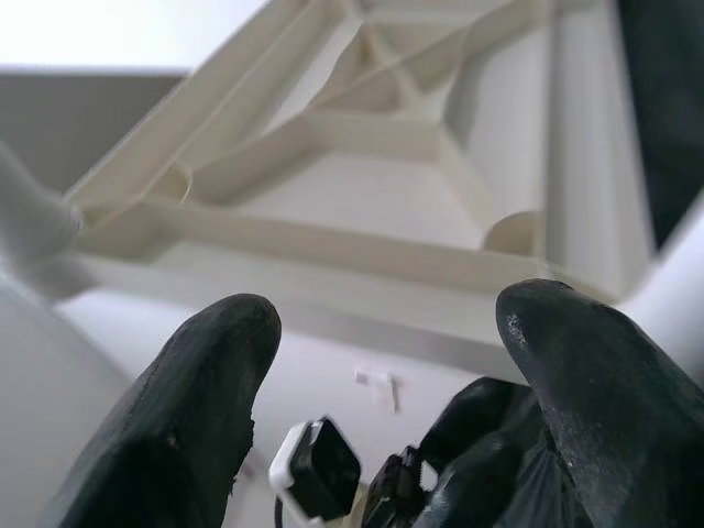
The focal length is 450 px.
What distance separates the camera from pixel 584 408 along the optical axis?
71 millimetres

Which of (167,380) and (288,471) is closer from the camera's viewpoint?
(167,380)

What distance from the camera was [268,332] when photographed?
95mm

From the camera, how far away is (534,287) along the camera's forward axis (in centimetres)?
9.3

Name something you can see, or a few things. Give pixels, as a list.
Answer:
- leg socket (512,233)

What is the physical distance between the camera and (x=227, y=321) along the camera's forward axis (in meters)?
0.082

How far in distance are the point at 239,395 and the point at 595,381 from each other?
0.192ft

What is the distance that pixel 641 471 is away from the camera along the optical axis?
6.0 centimetres

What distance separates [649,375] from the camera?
0.209 feet

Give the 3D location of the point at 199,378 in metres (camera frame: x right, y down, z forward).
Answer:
(-0.023, 0.018, 0.067)

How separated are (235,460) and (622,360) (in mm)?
64

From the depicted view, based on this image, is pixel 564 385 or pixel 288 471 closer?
pixel 564 385

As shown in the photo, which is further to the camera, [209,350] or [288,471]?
[288,471]

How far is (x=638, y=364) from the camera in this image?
6.5 centimetres

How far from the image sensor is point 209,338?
76mm

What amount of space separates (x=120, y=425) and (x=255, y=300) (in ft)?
0.133

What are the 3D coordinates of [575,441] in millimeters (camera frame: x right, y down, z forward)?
(37, 30, 72)
